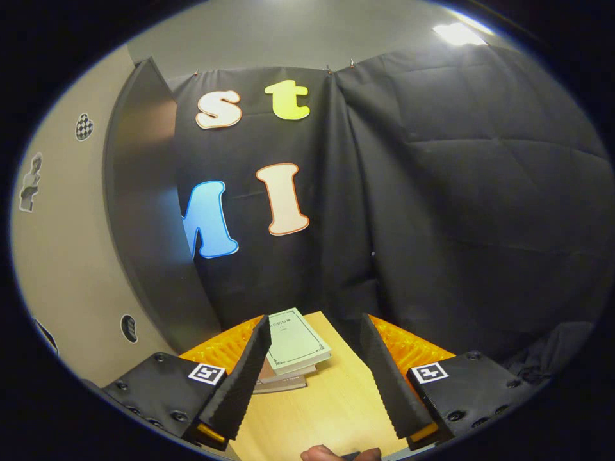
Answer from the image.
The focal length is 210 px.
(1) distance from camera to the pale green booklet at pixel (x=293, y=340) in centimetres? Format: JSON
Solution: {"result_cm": 51.2}
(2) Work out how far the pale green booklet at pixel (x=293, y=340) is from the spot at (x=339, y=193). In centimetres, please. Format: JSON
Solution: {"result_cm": 64.2}
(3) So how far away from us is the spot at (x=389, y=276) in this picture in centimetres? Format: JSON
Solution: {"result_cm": 77.8}
